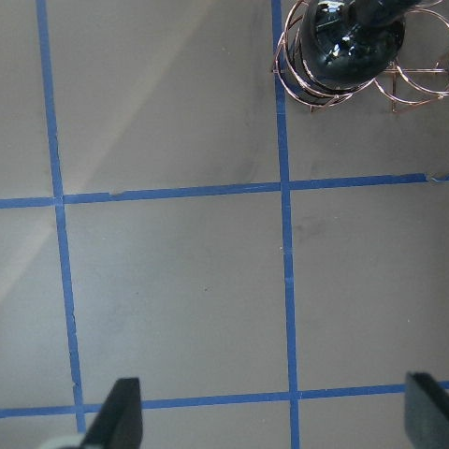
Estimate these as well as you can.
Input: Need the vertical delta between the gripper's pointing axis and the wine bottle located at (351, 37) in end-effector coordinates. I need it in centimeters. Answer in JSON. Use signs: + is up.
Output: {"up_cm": 16.8}
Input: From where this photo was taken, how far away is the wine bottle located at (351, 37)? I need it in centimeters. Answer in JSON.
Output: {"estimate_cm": 28.0}
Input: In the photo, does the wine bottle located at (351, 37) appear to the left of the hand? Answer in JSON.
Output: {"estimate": false}
